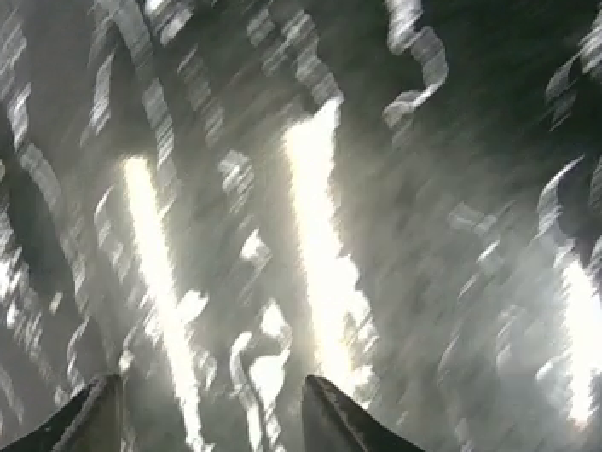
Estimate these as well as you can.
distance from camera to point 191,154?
27.9 centimeters
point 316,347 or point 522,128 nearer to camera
Point 522,128
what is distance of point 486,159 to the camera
23.8 centimeters
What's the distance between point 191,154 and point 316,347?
9.6 centimeters
